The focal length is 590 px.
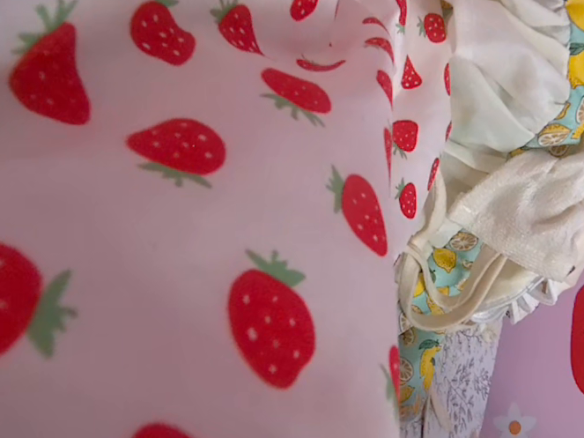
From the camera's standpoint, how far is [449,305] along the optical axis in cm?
41.2

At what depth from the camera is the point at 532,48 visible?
28.9cm

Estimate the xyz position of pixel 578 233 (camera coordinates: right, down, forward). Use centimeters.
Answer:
(18.7, 1.0, 36.0)

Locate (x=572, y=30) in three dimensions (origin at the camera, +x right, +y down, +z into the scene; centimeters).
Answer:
(15.0, -9.4, 29.1)

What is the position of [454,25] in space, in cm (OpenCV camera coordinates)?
(8.5, -9.4, 29.4)

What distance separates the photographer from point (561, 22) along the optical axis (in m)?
0.287

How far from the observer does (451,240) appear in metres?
0.395

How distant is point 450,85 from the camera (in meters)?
0.303

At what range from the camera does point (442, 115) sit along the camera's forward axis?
296 millimetres

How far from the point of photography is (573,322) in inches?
32.00

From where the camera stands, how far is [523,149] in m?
0.347

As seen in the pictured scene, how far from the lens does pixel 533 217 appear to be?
353mm
